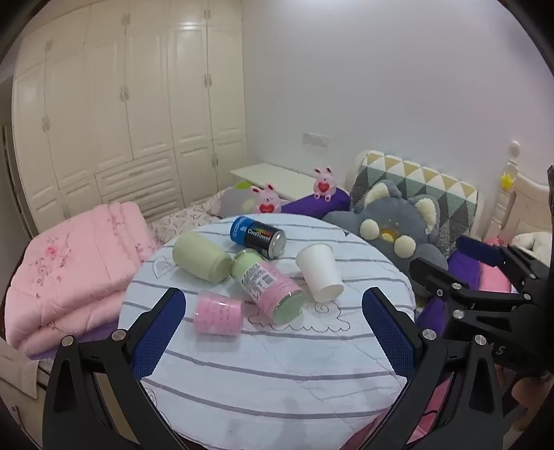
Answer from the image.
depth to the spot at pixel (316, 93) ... 1.23 meters.
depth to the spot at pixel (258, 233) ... 0.43 meters.
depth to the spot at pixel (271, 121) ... 1.69 meters.
